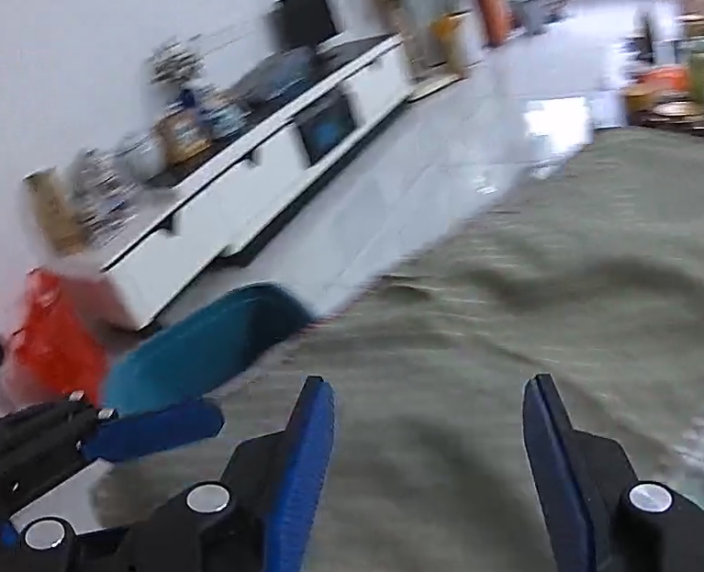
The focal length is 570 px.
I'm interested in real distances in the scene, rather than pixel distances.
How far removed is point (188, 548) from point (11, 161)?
1.794 m

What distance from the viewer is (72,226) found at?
159.5cm

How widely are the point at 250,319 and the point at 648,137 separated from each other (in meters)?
0.383

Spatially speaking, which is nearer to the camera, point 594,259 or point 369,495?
point 369,495

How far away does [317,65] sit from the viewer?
2.464 metres

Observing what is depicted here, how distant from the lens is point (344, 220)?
2012 millimetres

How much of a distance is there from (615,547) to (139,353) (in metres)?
0.487

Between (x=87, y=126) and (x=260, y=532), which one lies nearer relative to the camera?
(x=260, y=532)

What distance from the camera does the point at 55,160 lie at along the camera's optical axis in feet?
5.289

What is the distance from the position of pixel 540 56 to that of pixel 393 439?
320.4 centimetres

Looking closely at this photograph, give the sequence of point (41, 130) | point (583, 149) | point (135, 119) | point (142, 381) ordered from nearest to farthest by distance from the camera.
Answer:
1. point (583, 149)
2. point (142, 381)
3. point (41, 130)
4. point (135, 119)

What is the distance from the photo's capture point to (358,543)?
0.212 metres

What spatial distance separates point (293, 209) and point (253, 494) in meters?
2.113

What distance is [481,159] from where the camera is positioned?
2082 millimetres

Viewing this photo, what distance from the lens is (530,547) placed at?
0.185 meters

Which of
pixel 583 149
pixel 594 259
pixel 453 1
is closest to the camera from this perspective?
pixel 594 259

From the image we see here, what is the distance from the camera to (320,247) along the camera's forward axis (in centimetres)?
190.8

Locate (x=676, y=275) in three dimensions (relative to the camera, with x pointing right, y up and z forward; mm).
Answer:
(165, 3, 255)

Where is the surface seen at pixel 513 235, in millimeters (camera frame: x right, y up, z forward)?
(99, 31, 338)

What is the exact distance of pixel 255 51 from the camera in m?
2.338

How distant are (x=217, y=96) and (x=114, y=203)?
627 millimetres

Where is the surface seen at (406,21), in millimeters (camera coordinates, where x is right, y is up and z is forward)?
(277, 1484, 2923)
